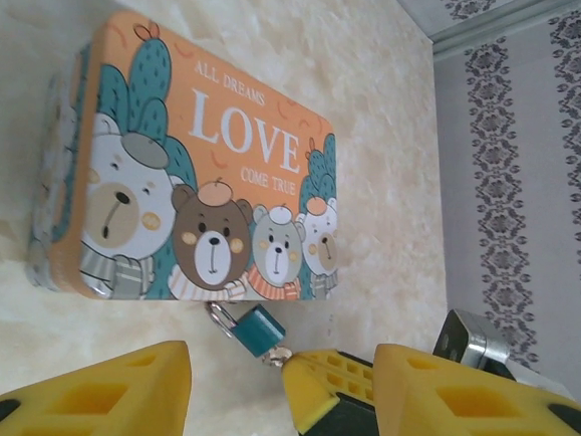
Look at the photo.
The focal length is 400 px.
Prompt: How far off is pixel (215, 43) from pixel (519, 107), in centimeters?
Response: Looks like 57.9 cm.

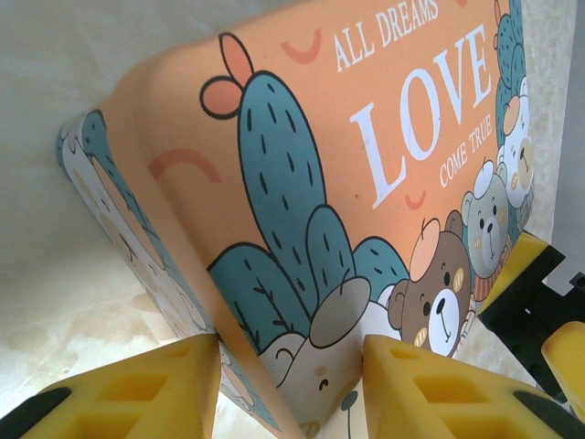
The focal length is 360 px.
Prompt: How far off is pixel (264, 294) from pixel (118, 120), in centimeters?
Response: Looks like 3.9 cm.

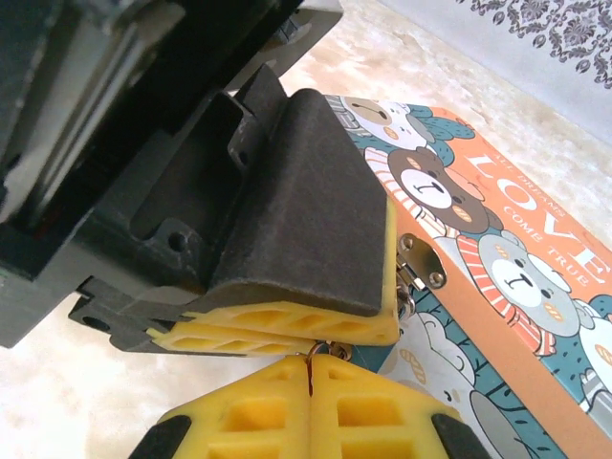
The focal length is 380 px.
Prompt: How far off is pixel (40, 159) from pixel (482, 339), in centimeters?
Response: Looks like 12.5 cm.

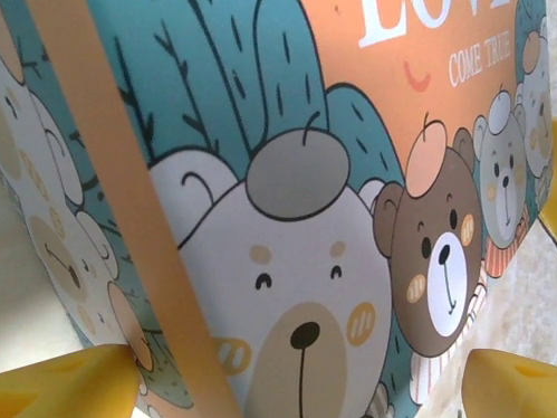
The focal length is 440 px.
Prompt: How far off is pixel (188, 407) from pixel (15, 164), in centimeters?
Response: Looks like 5.5 cm.

